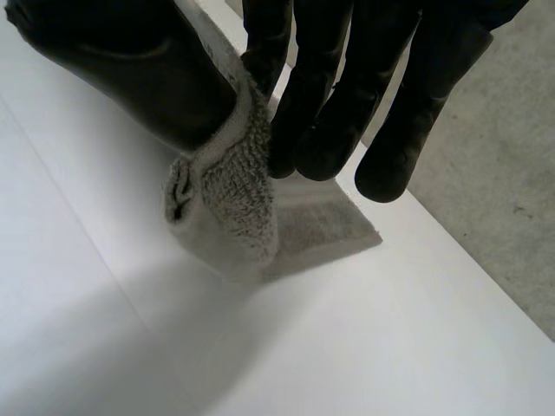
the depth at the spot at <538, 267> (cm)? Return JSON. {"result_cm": 53.7}
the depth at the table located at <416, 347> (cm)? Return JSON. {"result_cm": 34.0}
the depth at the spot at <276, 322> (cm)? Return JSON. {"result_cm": 26.4}
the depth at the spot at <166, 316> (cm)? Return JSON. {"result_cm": 21.8}
